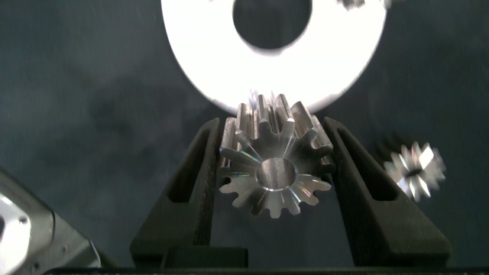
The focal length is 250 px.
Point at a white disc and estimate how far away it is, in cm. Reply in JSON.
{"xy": [214, 72], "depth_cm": 17.1}
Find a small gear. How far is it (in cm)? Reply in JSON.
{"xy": [416, 169], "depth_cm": 17.4}
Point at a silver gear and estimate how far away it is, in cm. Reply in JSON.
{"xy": [275, 165], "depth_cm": 10.4}
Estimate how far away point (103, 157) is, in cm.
20.4
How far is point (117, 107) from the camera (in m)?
0.187
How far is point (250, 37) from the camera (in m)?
0.165
